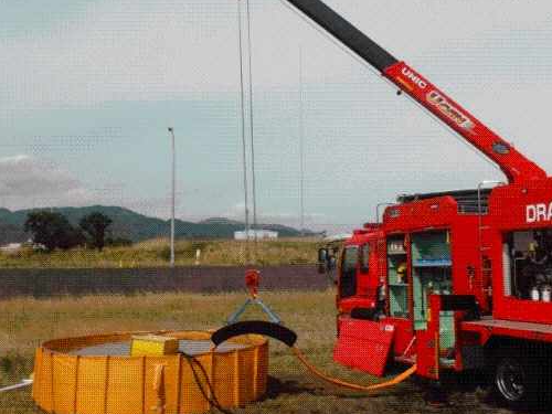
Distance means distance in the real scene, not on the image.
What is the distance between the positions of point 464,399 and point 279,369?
12.8 feet

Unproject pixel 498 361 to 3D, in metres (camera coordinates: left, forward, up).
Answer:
(-3.16, 8.90, -2.20)

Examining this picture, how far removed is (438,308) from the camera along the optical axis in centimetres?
937

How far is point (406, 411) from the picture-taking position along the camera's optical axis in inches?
351

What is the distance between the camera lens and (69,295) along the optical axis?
24.9 meters

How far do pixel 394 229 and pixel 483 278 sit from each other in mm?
2436

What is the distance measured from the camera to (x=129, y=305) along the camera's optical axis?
23576mm

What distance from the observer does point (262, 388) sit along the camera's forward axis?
9.66 metres

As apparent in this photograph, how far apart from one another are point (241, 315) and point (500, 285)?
1325 cm

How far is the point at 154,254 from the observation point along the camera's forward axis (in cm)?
5859

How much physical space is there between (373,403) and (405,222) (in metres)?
3.53

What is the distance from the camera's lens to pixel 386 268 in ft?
40.3

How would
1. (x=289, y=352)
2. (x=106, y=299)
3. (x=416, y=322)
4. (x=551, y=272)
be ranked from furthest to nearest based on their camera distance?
(x=106, y=299)
(x=289, y=352)
(x=416, y=322)
(x=551, y=272)

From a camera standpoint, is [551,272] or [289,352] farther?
[289,352]

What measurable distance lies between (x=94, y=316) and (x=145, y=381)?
13.0 meters

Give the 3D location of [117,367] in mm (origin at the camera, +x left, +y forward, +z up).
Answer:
(2062, 8445, -2092)

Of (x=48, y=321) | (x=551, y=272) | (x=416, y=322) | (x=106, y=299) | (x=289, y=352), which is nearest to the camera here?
(x=551, y=272)

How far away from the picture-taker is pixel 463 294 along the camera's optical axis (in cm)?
1003

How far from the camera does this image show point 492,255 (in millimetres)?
9231

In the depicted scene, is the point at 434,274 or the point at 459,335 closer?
the point at 459,335

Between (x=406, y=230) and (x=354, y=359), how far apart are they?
2.79 meters

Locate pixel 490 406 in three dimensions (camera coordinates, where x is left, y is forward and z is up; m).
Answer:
(-3.10, 9.02, -2.89)

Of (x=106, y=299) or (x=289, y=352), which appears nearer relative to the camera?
(x=289, y=352)
